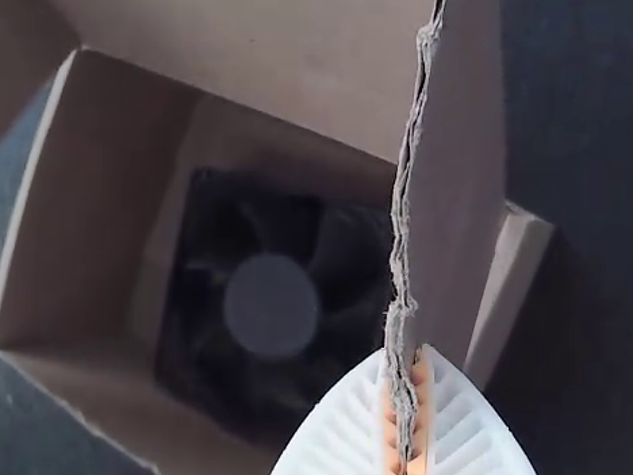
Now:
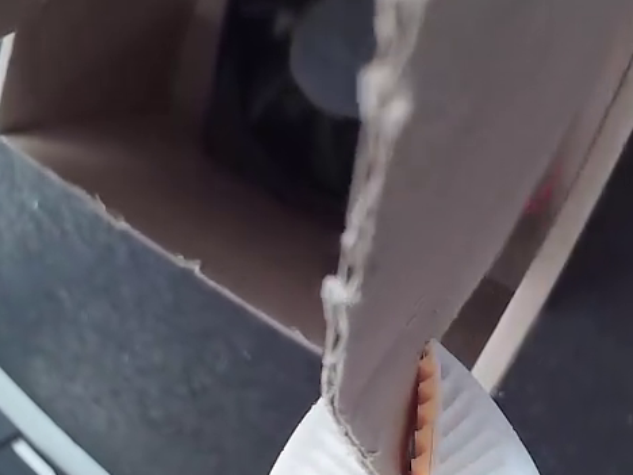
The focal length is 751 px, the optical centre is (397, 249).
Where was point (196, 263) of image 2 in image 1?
[154, 464]
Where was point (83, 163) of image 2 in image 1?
[63, 377]
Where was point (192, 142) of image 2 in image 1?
[146, 367]
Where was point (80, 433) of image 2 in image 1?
out of view
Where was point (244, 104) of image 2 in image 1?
[187, 341]
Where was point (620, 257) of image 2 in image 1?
hidden
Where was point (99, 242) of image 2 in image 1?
[65, 438]
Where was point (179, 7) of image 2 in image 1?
[135, 251]
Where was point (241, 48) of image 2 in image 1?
[186, 295]
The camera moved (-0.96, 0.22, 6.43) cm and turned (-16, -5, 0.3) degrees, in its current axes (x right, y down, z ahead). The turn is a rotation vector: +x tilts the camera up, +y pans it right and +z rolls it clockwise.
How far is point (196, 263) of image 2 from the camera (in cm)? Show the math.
Match in image 1: (154, 464)
Lens distortion: too large to triangulate
Estimated depth ≈ 18.6 cm
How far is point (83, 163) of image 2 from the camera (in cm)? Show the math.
Match in image 1: (63, 377)
Lens distortion: too large to triangulate
Estimated depth ≈ 21.2 cm
